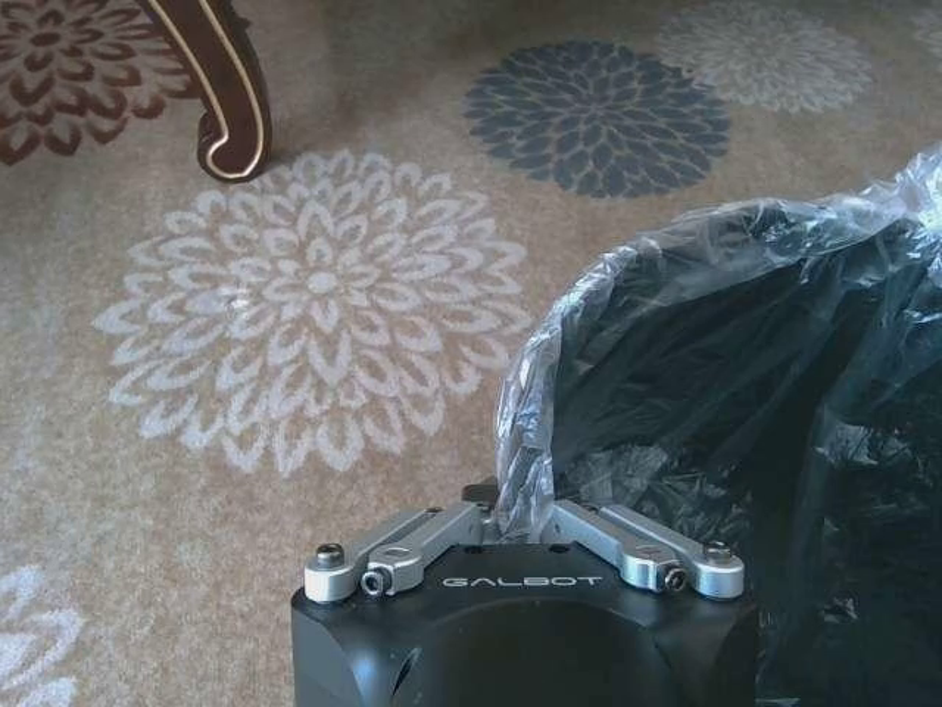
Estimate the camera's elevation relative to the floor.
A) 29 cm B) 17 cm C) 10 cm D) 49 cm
D

